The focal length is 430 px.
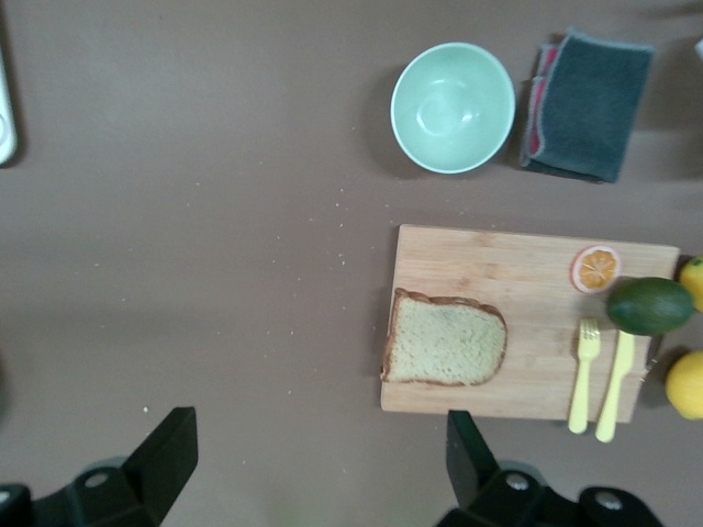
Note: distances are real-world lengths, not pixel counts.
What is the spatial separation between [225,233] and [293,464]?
1.069 ft

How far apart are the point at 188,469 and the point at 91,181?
0.436 metres

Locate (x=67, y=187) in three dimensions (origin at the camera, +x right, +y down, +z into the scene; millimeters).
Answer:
(-322, -88, 472)

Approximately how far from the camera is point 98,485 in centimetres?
10.3

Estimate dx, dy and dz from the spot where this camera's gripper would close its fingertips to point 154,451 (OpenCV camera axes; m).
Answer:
(-0.046, -0.007, -0.045)

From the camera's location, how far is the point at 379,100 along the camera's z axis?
1.491ft

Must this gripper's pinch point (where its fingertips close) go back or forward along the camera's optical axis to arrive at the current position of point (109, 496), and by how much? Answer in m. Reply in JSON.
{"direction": "back", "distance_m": 0.065}

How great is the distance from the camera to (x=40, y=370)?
20.89 inches

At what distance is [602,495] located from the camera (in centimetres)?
9.7

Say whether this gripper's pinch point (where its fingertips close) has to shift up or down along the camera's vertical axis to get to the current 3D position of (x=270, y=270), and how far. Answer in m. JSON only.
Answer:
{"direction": "up", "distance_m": 0.053}

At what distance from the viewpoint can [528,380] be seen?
533mm

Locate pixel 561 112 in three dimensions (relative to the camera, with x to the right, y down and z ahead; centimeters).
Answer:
(21.7, -16.0, 44.2)

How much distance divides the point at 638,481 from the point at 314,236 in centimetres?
56.5

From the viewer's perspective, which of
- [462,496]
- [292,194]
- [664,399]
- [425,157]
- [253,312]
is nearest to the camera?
[462,496]

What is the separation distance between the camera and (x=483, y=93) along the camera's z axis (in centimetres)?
42.6

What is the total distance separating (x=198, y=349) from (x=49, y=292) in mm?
187

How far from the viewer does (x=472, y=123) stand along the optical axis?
44.3cm

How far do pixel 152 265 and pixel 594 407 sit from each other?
1.904ft

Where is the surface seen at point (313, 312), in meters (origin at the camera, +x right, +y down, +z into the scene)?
(-0.049, 0.057, 0.517)

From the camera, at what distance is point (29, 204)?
1.563 ft

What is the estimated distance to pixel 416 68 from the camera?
0.411 meters

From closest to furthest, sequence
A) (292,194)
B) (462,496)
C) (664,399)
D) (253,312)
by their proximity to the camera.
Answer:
(462,496), (292,194), (253,312), (664,399)

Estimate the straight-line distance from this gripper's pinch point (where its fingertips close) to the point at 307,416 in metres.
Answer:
0.417

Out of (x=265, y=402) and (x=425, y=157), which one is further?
(x=265, y=402)

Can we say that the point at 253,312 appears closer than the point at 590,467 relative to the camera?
Yes

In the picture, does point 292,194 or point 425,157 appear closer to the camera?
point 425,157

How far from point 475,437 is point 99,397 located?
56.5cm
